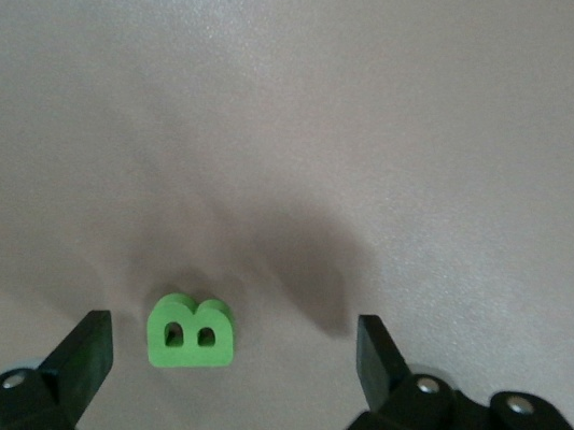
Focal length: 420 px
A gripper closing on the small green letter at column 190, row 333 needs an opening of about 3.1 cm.
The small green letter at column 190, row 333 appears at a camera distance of 15.2 cm.
